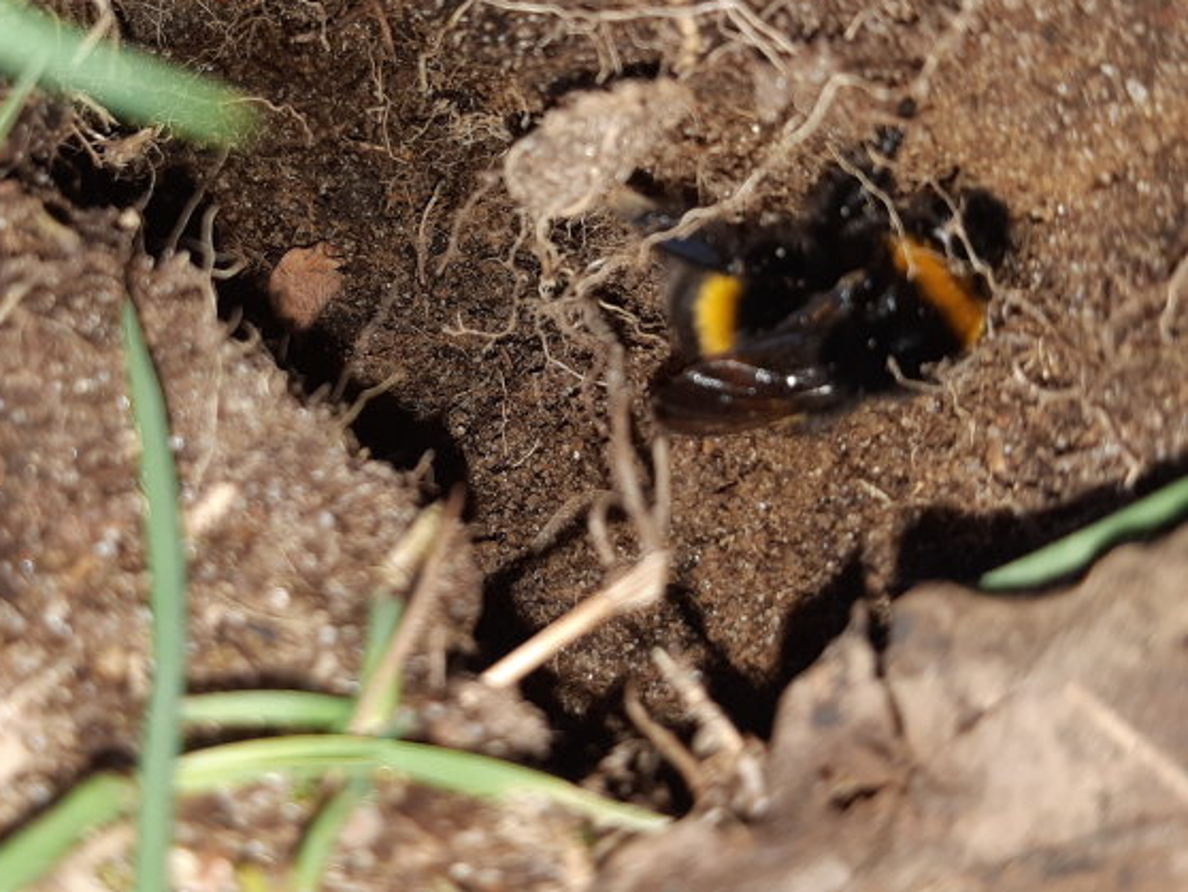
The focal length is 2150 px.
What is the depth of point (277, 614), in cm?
10.7
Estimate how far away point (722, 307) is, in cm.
13.3
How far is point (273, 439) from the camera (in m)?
0.111
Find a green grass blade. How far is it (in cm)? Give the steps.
Pixel: (397, 761)
Edges: (184, 756), (669, 820)
Size in the image = √((669 - 184)² + (820 - 756)²) = 489 px
Real size ≈ 2.3 cm
Depth = focal length · real size / size in the image = 2150 · 2.3 / 489 = 10.1 cm
